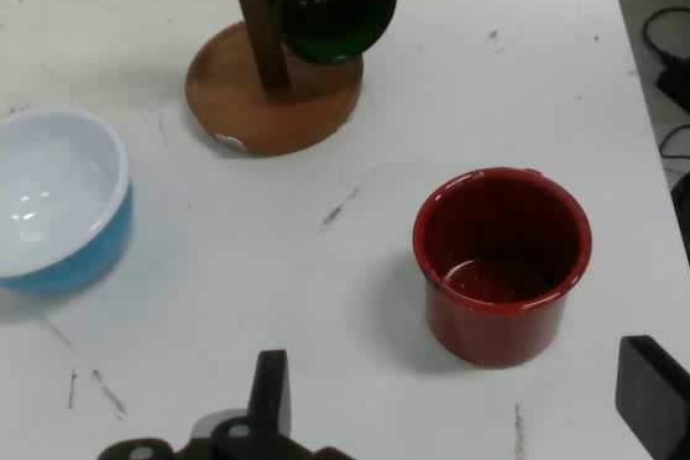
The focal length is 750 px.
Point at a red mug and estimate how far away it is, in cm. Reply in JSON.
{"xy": [503, 242], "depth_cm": 47.6}
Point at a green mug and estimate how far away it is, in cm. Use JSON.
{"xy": [330, 21], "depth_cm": 54.4}
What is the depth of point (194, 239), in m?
0.553
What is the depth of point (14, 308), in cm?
53.5
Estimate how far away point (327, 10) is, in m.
0.543
